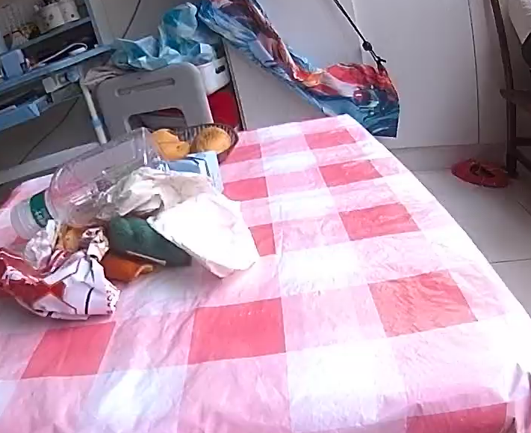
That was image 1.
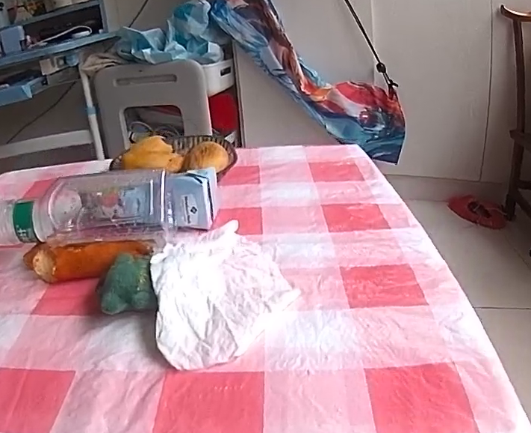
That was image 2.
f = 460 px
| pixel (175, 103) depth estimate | 125.1 cm |
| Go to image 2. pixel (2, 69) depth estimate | 106.7 cm |
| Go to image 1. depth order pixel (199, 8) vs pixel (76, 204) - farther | pixel (199, 8) |
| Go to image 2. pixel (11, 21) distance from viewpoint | 131.7 cm |
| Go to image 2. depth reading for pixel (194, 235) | 39.7 cm |
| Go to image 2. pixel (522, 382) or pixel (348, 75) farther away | pixel (348, 75) |
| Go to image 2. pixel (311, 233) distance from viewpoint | 38.9 cm |
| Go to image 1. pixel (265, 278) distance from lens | 31.2 cm |
